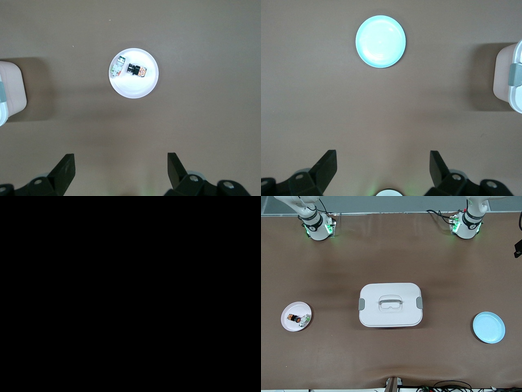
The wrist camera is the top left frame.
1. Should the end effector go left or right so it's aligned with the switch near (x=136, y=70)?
Right.
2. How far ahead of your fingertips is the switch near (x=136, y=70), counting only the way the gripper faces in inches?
~16.9 in.
